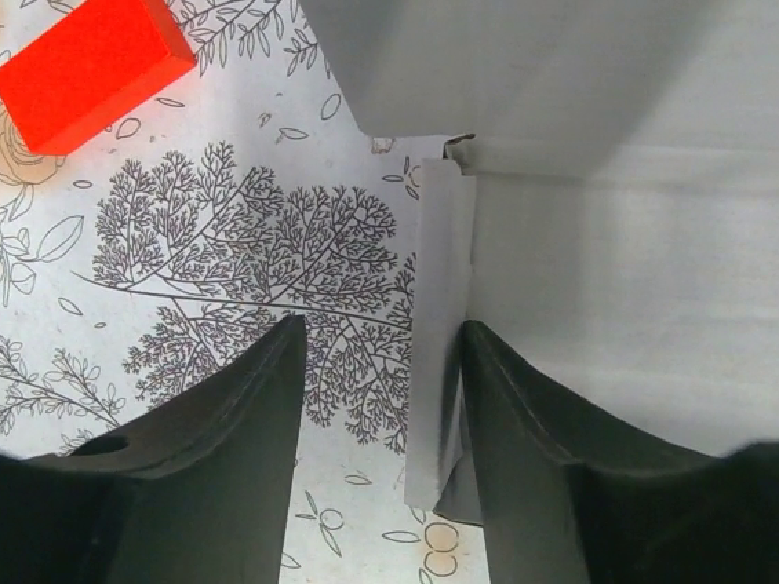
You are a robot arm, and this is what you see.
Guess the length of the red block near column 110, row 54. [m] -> 0.051 m
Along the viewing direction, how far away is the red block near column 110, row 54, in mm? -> 150 mm
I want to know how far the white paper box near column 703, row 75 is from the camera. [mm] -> 126 mm
